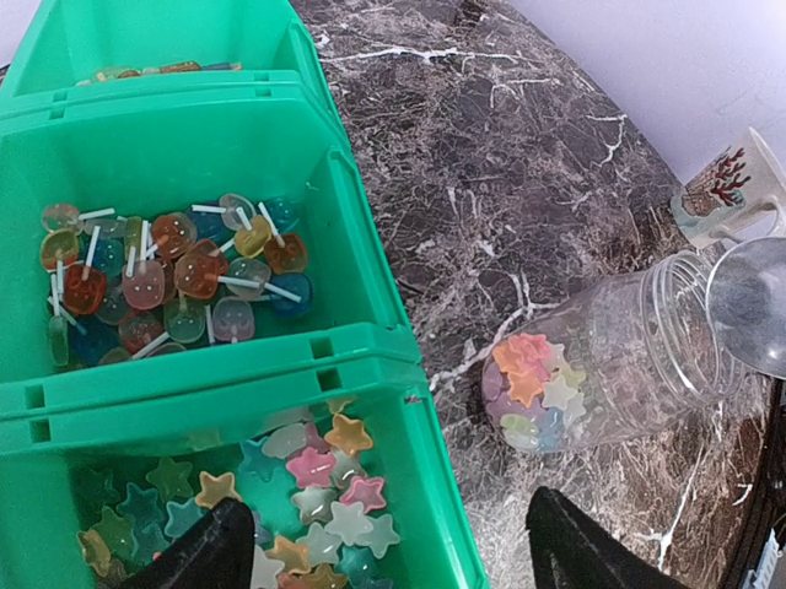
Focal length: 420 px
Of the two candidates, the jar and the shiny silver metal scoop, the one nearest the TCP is the jar.
